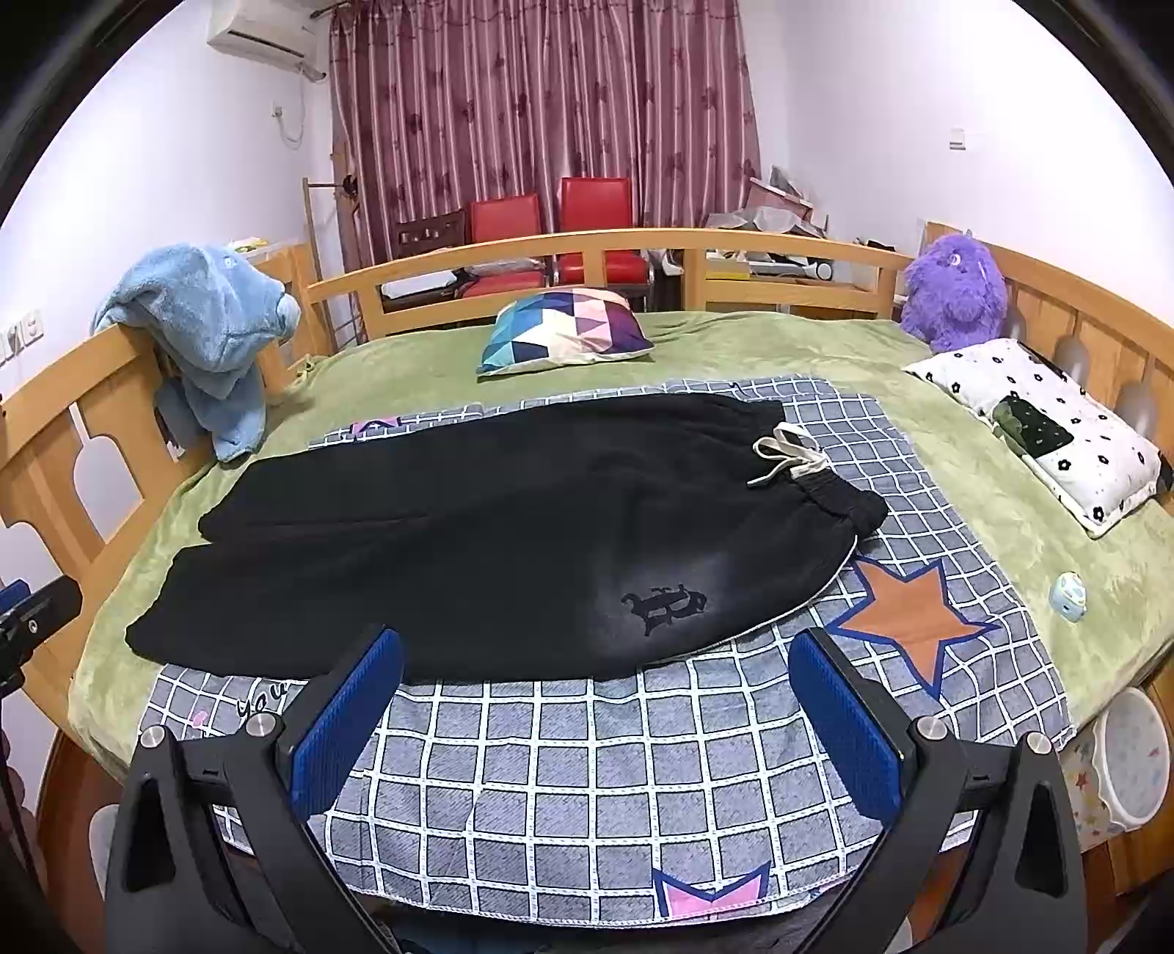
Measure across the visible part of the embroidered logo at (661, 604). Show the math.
Real size ~ 5.7 cm
Endpoints: (636, 615), (695, 590)
Size in the image = sqrt((695 - 636)**2 + (615 - 590)**2) = 64 px
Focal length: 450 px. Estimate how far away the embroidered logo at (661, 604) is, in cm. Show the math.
Depth = focal length * real size / size in the image = 450 * 5.7 / 64 = 40.1 cm
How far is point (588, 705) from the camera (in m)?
0.320
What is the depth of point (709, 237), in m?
1.016
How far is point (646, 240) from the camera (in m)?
1.026
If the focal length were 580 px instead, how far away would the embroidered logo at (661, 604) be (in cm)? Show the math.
Depth = focal length * real size / size in the image = 580 * 5.7 / 64 = 51.7 cm
